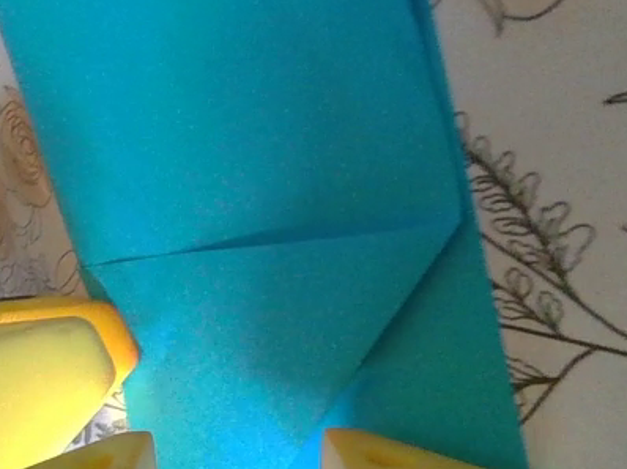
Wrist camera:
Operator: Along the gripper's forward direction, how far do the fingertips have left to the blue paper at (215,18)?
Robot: 0.023 m
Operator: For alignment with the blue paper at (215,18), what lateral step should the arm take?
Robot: left: 0.003 m
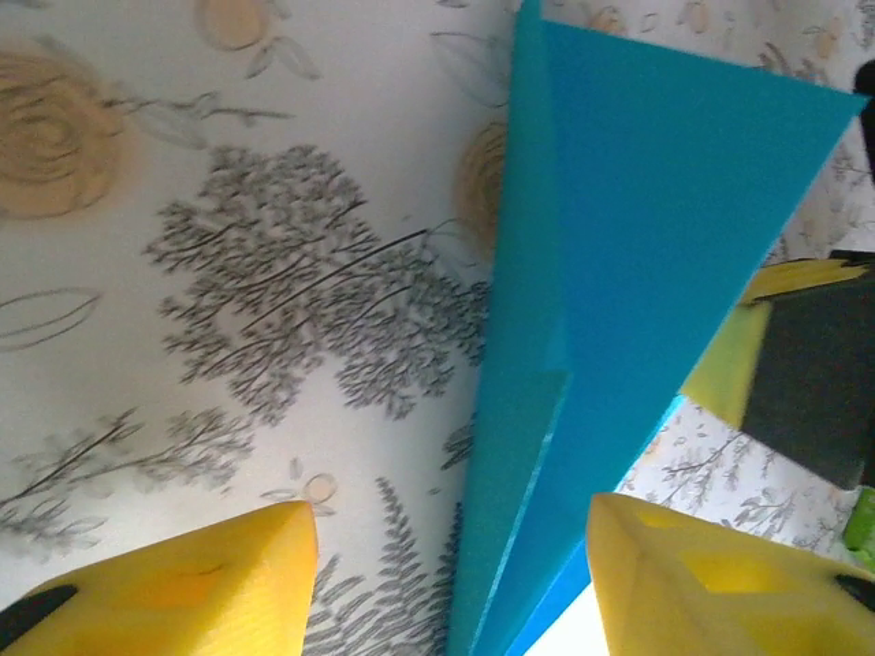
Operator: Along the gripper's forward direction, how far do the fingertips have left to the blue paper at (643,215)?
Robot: 0.027 m
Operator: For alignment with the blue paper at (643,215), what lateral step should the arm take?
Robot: right: 0.035 m
